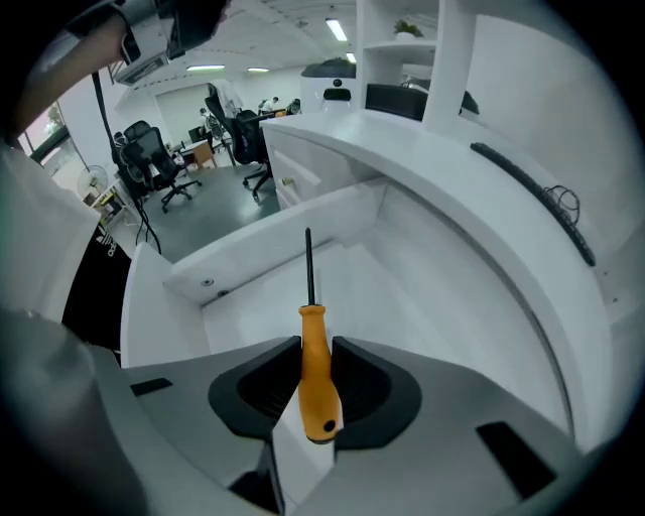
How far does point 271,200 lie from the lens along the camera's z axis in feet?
4.449

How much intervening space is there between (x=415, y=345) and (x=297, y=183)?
1.215 ft

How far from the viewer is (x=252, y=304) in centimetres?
15.6

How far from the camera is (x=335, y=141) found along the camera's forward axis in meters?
0.159

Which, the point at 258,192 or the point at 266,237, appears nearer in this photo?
the point at 266,237

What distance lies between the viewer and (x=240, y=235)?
0.129 meters

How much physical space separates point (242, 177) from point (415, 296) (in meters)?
2.165

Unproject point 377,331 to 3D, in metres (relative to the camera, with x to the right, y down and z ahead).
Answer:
(0.058, 0.072, 0.145)

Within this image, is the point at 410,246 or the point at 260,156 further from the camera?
the point at 260,156

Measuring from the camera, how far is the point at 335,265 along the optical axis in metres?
0.185

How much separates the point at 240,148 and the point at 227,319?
5.129 feet

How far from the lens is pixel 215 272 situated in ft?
0.442

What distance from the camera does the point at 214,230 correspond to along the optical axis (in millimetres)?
1164

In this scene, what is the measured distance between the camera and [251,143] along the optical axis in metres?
1.043

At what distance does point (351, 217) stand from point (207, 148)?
3.271 metres

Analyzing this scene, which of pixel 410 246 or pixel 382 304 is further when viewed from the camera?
pixel 410 246

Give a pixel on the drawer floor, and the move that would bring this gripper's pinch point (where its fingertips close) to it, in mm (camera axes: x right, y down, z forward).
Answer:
(403, 302), offset (104, -5, 57)

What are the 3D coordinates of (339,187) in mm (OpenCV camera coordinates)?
(26, -112, 214)
